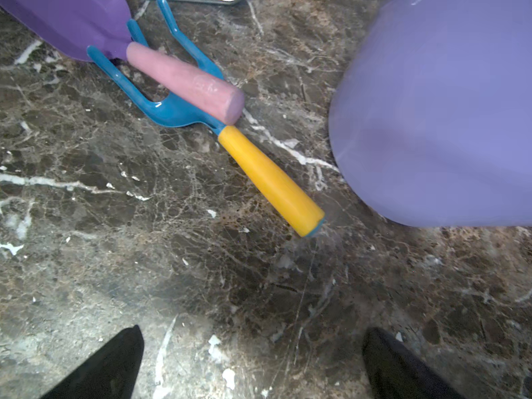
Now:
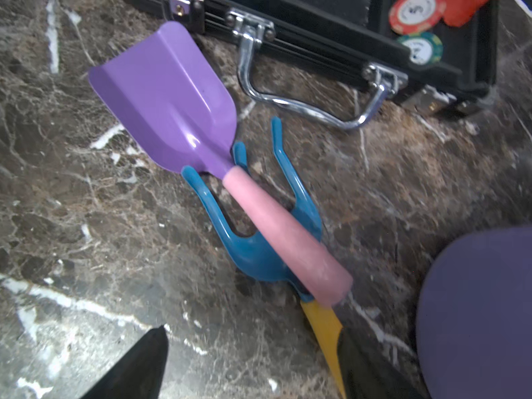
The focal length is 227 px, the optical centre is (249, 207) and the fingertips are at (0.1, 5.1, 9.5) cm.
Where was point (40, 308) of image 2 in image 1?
[0, 189]
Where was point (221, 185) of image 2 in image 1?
[132, 70]
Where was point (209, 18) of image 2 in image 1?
out of view
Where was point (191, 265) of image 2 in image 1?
[119, 135]
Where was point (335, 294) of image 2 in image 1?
[225, 97]
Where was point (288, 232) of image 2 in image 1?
[181, 68]
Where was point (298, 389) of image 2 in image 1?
[235, 213]
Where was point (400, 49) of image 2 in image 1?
out of view
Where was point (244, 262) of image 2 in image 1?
[163, 120]
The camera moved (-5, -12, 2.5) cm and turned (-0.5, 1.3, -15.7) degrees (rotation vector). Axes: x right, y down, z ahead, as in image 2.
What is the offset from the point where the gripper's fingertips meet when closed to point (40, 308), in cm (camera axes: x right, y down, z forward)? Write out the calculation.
In image 1: (0, 189)
Lens distortion: small
With the camera's turn undone = (0, 189) rotated by (0.5, -1.3, 15.7) degrees = (3, 117)
Shift in y = 117 − 308 = -191 px
Pixels from centre = 117 − 207 = -90 px
Depth = (focal length × move down − pixels from centre × move ahead) / shift = (227 × (-12) − (-90) × 2.5) / (-191) = (-2724 − (-225)) / (-191) = -2499 / (-191) = 13.1 cm
Right of the camera ≈ -12.2 cm
Down from the camera ≈ 5.5 cm
Offset = (right, down, depth) − fingertips = (-12.2, 5.5, 13.1) − (0.1, 5.1, 9.5) = (-12.3, 0.4, 3.6) cm
Between the fingers? no
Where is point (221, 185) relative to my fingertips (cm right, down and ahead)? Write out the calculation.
In image 1: (132, 70)
Lens distortion: small
With the camera's turn undone = (132, 70) rotated by (0.5, -1.3, 15.7) degrees = (167, 38)
Shift in y = 38 − 185 = -147 px
Pixels from centre = 38 − 207 = -169 px
Depth = (focal length × move down − pixels from centre × move ahead) / shift = (227 × (-12) − (-169) × 2.5) / (-147) = (-2724 − (-422.5)) / (-147) = -2301.5 / (-147) = 15.7 cm
Right of the camera = (x − centre x) × depth / focal length = (221 − 249) × 15.7 / 227 = -1.9 cm
Down from the camera = (y − centre y) × depth / focal length = (185 − 207) × 15.7 / 227 = -1.5 cm
Offset = (right, down, depth) − fingertips = (-1.9, -1.5, 15.7) − (0.1, 5.1, 9.5) = (-2.0, -6.6, 6.2) cm
Between the fingers? no
